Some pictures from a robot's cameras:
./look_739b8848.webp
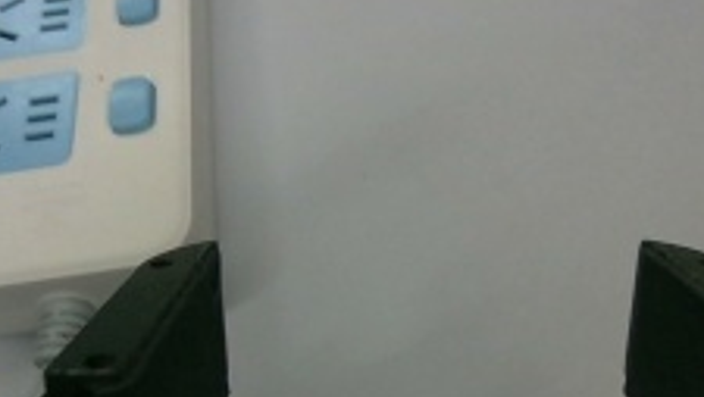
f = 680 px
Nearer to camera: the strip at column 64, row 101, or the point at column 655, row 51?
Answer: the strip at column 64, row 101
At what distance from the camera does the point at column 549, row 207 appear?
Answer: ~19.8 centimetres
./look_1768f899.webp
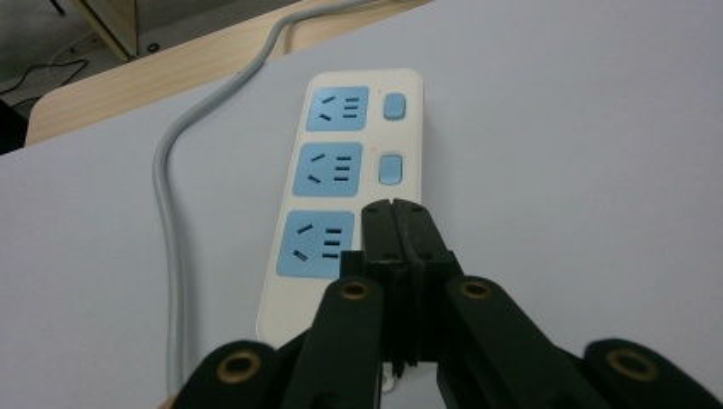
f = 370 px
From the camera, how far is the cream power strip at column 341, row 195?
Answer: ~18.5 centimetres
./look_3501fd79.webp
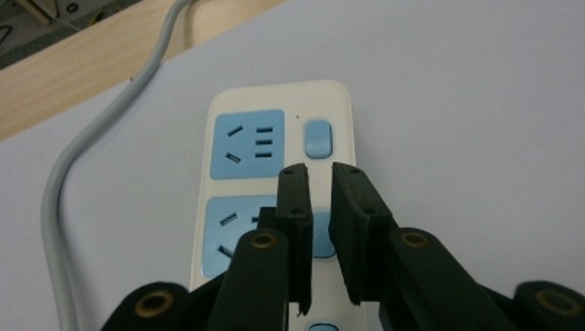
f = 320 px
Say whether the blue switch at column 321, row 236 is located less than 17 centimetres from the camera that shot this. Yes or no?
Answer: yes
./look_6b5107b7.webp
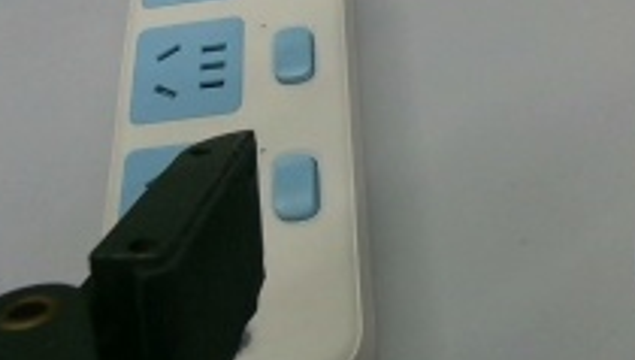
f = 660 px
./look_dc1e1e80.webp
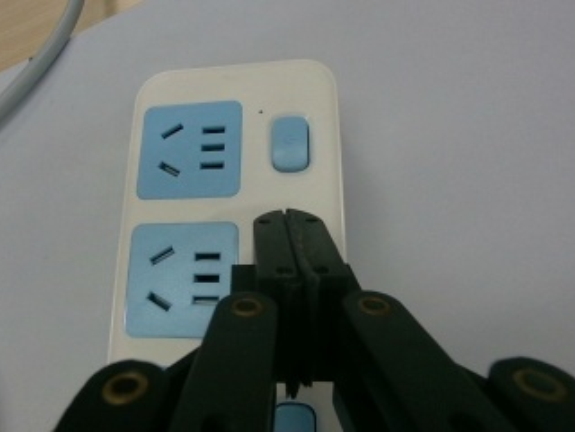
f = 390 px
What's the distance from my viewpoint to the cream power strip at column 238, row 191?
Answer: ~12.0 centimetres
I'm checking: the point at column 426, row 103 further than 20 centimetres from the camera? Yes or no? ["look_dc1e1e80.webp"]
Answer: no
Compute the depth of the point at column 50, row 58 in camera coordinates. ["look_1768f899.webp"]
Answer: ~153.3 centimetres
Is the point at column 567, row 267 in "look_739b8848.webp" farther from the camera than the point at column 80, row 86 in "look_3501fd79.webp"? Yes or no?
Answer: no
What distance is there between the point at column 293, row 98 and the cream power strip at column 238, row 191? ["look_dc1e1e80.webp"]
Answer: ~3.6 centimetres
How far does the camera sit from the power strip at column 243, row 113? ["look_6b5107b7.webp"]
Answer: ~19.2 centimetres
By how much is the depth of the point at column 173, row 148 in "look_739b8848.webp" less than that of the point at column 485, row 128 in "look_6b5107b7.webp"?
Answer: 2.7 centimetres
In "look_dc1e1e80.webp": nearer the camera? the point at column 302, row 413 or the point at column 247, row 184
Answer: the point at column 302, row 413
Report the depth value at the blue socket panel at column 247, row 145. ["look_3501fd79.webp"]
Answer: ~14.6 centimetres
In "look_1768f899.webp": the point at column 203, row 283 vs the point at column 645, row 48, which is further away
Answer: the point at column 645, row 48
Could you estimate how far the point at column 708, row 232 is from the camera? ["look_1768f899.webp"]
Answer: ~18.3 centimetres
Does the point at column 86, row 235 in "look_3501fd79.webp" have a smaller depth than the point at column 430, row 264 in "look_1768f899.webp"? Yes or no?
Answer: no
